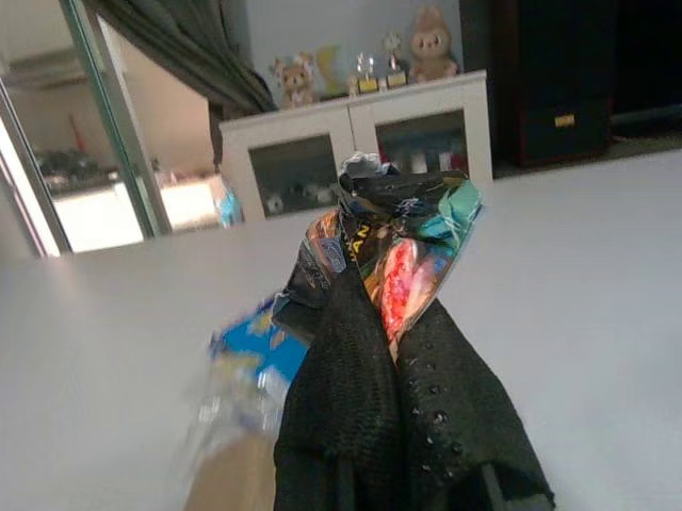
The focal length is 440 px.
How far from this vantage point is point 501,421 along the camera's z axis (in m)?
0.062

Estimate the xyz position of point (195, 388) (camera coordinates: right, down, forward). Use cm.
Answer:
(-10.3, 9.1, 30.0)

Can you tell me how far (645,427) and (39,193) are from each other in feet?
5.815

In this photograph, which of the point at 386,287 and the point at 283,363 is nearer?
the point at 386,287

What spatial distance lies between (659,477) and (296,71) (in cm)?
125.7

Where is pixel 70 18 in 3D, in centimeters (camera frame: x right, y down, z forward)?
(-84.0, -74.0, 132.2)

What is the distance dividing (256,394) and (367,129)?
939 mm

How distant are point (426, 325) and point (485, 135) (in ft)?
3.612

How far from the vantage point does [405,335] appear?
0.068m

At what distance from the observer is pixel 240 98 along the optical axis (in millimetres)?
1308

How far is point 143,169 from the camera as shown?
1468 mm

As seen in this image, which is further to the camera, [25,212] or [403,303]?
[25,212]

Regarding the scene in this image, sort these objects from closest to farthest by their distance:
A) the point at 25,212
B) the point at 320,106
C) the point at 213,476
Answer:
the point at 213,476 < the point at 320,106 < the point at 25,212

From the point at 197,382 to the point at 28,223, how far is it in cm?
157.7

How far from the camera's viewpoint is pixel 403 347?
6.6 centimetres

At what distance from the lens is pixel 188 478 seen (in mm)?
225

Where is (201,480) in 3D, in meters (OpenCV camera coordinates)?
(-0.066, 0.104, 0.201)

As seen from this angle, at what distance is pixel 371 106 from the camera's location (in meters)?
1.074

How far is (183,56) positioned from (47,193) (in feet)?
2.372

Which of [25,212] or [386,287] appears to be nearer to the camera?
[386,287]

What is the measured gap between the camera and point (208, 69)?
1.274 meters

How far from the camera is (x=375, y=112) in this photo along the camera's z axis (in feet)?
3.533

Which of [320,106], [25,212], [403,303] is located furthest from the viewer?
[25,212]
